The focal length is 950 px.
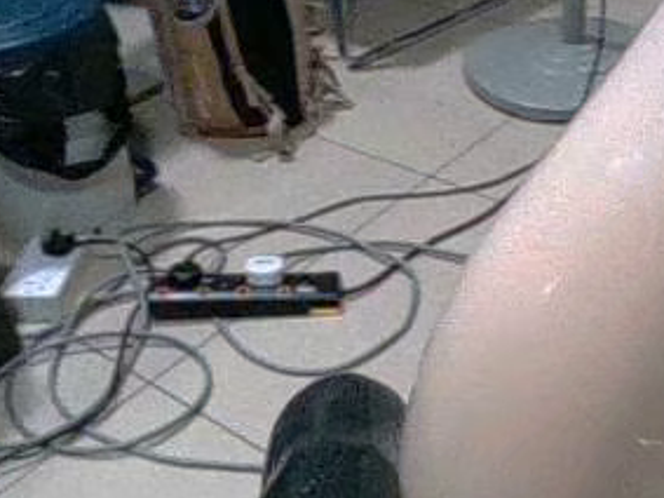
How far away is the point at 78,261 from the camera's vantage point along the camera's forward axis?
1.17 meters

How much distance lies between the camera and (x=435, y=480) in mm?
65

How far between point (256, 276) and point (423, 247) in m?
0.21

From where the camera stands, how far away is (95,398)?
101.3 centimetres

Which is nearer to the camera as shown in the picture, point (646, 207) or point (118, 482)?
point (646, 207)

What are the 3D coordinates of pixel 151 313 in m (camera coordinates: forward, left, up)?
(1.110, 0.207, -0.077)

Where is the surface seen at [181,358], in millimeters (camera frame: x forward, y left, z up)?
(1050, 164, -122)

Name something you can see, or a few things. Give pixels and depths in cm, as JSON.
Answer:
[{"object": "blue bin", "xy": [31, 62], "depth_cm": 108.5}, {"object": "power strip", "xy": [242, 294], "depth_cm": 109.2}]

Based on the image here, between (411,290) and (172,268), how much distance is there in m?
0.29

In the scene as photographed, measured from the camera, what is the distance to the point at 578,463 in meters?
0.06

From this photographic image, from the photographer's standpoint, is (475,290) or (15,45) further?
(15,45)

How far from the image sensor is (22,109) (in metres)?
1.10

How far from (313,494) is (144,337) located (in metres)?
1.04

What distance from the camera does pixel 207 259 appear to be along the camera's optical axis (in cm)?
118.4

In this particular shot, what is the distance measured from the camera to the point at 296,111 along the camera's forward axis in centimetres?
139.5

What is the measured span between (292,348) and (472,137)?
18.79 inches

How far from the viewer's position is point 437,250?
1148 millimetres

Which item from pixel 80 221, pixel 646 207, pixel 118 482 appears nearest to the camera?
pixel 646 207
